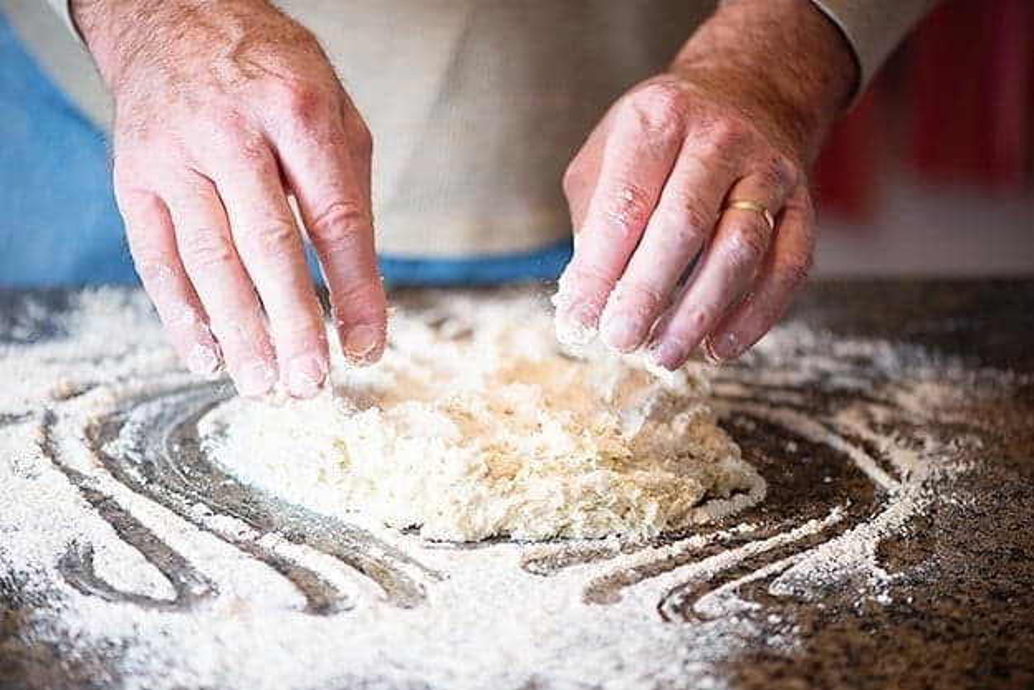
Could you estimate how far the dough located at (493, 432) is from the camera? about 33.7 inches
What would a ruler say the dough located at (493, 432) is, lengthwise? about 8.5 inches
